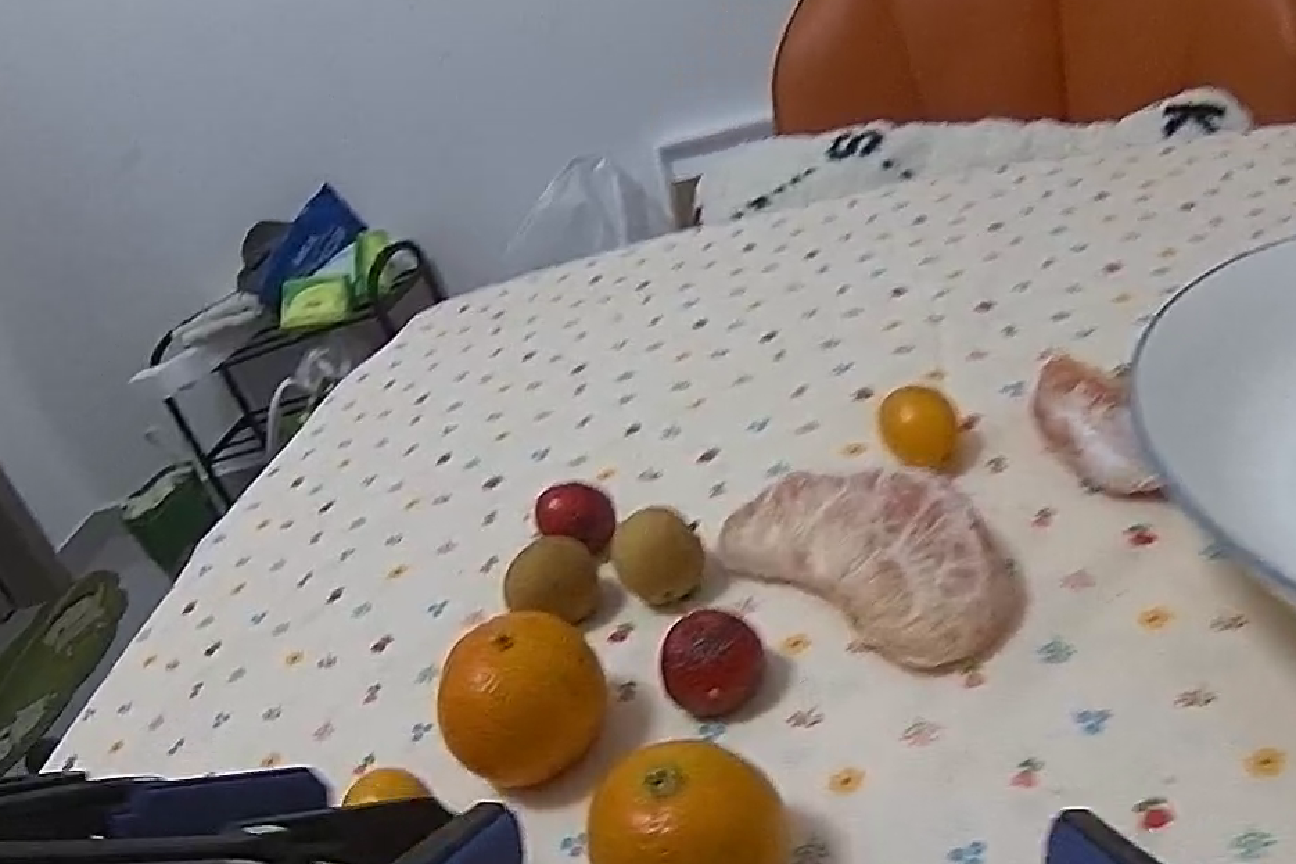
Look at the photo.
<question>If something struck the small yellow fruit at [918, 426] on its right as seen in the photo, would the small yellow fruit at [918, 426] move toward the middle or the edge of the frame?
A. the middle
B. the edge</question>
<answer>A.</answer>
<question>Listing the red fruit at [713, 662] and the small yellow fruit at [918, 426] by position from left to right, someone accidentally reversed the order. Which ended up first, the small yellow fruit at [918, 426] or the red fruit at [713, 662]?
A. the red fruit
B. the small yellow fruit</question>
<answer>B.</answer>
